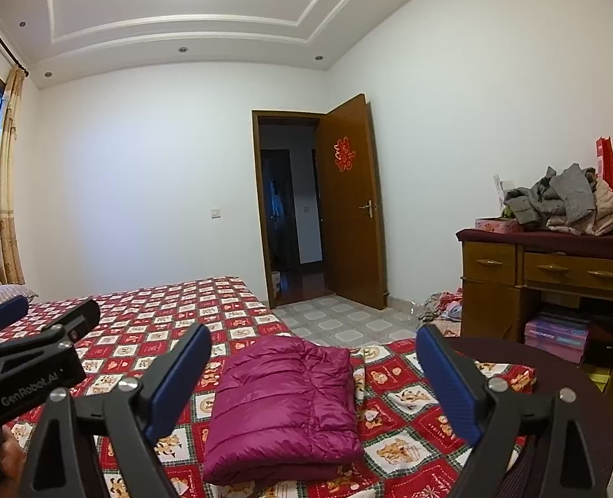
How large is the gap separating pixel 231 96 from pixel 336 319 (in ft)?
8.13

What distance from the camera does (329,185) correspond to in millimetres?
3014

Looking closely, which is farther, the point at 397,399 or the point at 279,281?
the point at 279,281

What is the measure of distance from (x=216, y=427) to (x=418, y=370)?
389mm

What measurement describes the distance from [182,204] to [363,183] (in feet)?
5.62

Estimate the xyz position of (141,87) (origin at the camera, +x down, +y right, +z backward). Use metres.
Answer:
(-1.649, -1.695, -2.136)

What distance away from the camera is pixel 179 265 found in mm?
2441

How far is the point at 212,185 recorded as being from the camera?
2.56 metres

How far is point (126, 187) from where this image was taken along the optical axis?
7.132 feet

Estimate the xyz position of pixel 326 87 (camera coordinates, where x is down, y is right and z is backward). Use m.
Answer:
(-1.970, 0.240, -3.002)

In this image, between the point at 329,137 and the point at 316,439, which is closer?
the point at 316,439

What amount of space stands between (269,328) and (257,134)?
2382 mm

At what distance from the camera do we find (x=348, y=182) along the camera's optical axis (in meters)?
2.71

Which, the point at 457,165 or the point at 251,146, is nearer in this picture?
the point at 457,165

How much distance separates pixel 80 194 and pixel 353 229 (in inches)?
107.28

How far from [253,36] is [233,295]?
247.7 cm

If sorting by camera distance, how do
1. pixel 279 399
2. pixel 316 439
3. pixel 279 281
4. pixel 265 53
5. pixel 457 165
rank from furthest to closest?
1. pixel 279 281
2. pixel 265 53
3. pixel 457 165
4. pixel 279 399
5. pixel 316 439

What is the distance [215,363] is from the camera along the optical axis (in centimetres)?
63.5

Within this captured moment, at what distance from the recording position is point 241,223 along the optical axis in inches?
106.73

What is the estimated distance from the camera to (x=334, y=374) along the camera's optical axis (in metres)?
0.42

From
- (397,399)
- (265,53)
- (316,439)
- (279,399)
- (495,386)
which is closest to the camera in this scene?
(495,386)

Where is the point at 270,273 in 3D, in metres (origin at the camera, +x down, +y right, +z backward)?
(0.257, -0.370, -2.875)

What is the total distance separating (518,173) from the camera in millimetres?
1162
